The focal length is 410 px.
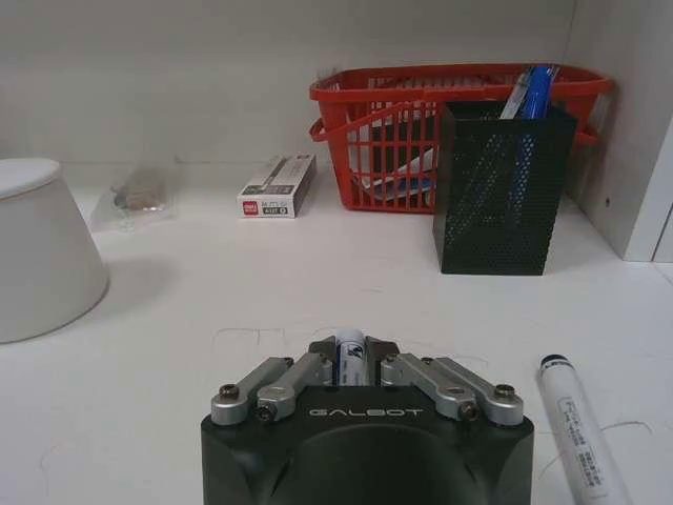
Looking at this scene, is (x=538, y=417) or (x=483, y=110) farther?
(x=483, y=110)

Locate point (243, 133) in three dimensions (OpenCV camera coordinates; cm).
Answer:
(-11.9, -16.7, 55.8)

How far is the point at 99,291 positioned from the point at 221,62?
35.3 centimetres

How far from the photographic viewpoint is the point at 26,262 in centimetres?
24.5

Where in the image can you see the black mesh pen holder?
[503, 186]

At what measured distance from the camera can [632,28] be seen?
30.7 cm

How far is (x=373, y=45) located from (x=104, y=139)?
0.41 metres

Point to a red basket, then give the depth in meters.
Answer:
(421, 126), 0.339 meters

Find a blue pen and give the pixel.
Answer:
(350,350)

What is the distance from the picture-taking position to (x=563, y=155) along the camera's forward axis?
0.25 meters

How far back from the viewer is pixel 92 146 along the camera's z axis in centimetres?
61.4

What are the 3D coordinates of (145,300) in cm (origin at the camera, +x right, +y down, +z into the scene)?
(-13.2, 3.2, 29.3)

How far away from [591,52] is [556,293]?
0.26 meters

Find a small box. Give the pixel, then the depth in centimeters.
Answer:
(277, 185), 42.3 centimeters

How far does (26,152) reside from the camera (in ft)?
2.10

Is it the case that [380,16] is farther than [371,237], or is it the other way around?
[380,16]

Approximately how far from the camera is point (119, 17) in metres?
0.51

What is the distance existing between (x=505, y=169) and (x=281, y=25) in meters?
0.36

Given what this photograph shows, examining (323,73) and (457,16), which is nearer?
(457,16)

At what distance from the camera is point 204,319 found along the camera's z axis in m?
0.27

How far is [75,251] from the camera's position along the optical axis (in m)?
0.27

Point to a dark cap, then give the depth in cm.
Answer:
[553, 357], 20.7 cm
